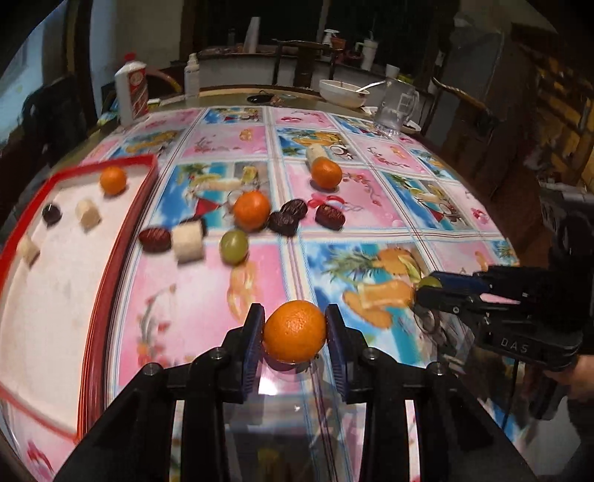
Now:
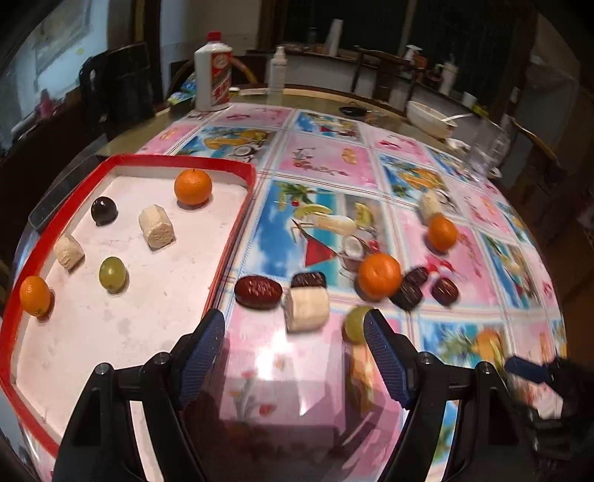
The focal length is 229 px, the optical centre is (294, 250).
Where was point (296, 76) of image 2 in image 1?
[219, 78]
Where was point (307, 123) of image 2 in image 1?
[214, 117]
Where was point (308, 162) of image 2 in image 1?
[207, 146]
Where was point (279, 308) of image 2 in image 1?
[171, 248]
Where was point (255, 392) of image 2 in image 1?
[154, 314]
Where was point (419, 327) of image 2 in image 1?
[302, 248]
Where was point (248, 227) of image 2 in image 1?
[153, 200]
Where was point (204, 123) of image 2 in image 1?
[126, 135]
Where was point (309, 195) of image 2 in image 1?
[204, 169]
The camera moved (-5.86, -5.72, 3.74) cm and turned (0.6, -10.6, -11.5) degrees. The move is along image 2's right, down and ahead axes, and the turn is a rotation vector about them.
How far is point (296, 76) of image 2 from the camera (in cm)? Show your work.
Match in image 1: (219, 78)
Lens distortion: too large to triangulate
Estimated depth ≈ 118.1 cm
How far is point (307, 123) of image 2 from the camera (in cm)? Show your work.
Match in image 1: (214, 117)
Lens distortion: too large to triangulate
Estimated depth ≈ 38.5 cm
